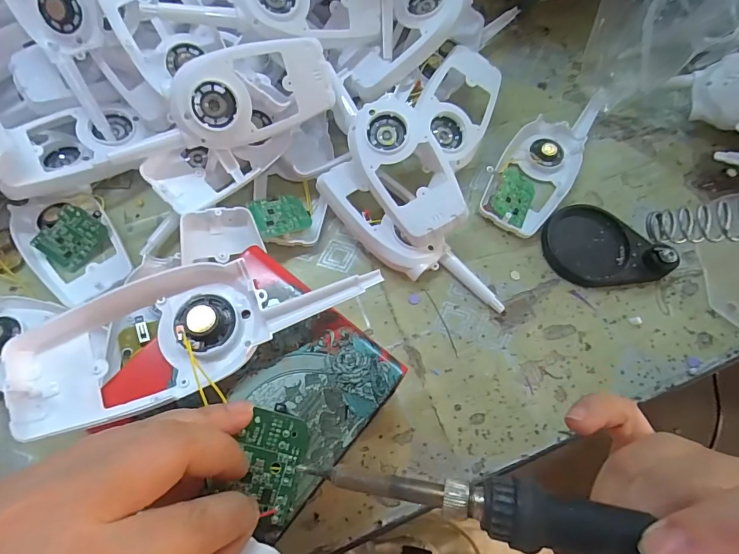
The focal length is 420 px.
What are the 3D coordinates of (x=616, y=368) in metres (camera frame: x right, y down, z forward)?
(0.177, 0.065, 0.303)

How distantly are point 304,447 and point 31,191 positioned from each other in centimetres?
27.4

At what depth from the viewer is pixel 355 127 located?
30.8cm

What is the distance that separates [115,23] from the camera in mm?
284

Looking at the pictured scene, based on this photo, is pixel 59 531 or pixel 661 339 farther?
pixel 661 339

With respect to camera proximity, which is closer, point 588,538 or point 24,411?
point 588,538

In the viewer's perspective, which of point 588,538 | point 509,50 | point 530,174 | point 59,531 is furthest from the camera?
point 509,50

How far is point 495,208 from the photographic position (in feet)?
1.097

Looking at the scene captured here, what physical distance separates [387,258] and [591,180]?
0.195 m

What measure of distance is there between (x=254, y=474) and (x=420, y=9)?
341 mm

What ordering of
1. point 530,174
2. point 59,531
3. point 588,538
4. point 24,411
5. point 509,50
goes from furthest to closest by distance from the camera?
point 509,50
point 530,174
point 24,411
point 588,538
point 59,531

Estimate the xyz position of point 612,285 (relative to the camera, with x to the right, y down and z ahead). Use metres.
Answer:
(0.184, 0.006, 0.321)

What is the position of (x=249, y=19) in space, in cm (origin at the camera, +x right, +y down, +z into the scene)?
(-8.2, -17.7, 29.1)

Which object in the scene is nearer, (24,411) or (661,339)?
(24,411)

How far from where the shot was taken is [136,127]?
1.072 feet

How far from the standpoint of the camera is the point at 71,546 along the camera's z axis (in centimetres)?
10.6

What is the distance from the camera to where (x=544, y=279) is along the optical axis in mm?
327

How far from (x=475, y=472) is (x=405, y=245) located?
0.521 feet

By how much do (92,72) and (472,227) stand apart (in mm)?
312

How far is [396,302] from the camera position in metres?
0.316

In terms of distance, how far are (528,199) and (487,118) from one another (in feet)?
0.240

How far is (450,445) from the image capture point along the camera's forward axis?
28.0 cm

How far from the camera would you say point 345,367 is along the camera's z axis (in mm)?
206
